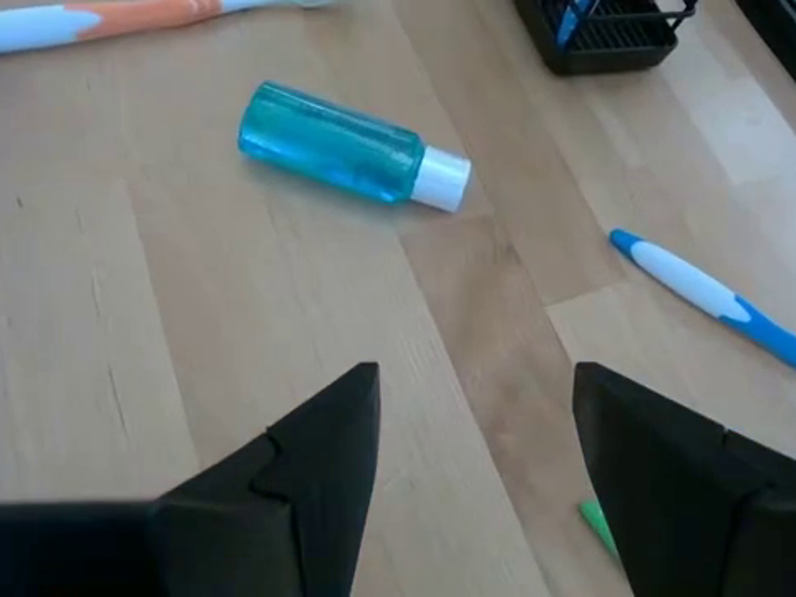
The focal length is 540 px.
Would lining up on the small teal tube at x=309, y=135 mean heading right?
no
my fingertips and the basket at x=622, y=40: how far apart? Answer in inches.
9.7
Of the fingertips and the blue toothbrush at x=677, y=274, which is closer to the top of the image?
the blue toothbrush at x=677, y=274
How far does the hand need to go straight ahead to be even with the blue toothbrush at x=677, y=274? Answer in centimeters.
13.1
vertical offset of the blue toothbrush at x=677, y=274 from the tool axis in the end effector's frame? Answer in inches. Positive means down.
0.8
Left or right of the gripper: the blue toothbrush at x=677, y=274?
right
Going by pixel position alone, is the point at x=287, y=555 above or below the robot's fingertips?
below
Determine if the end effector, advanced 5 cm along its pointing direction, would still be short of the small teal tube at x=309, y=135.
yes
